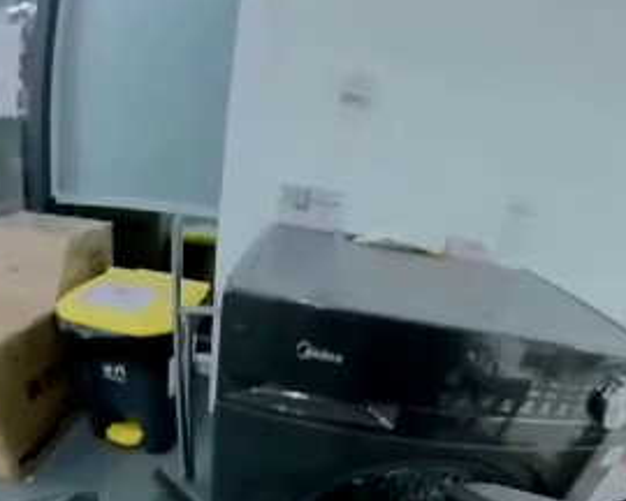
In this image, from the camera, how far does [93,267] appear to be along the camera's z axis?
1.11 m

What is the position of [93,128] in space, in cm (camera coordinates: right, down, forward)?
(-91.0, -55.9, 133.2)

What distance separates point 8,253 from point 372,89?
128.3 cm

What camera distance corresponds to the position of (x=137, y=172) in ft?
4.56

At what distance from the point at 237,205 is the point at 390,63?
0.61 meters

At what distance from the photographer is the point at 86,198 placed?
1.40 metres

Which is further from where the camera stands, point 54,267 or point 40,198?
point 40,198

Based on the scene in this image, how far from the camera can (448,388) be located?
12.97 inches

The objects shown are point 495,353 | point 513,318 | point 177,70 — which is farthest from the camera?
point 177,70

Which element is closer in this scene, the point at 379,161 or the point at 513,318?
the point at 513,318

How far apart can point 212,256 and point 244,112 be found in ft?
2.94

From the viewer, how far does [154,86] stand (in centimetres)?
129.8

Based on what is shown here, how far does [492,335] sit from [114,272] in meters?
1.16

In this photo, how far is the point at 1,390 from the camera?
2.216 ft

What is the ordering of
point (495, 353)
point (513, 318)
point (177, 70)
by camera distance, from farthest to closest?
1. point (177, 70)
2. point (513, 318)
3. point (495, 353)

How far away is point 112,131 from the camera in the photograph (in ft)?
4.39

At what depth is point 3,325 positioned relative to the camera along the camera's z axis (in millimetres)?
761

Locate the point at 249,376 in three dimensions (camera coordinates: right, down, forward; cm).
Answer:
(-6.5, 12.9, 33.9)

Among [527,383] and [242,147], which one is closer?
[527,383]

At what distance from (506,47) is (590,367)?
3.346 ft

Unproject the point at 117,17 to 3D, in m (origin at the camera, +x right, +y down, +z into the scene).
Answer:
(-0.754, -0.994, 1.223)

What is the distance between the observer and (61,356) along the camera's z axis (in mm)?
939

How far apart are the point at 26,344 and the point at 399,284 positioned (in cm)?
100.9
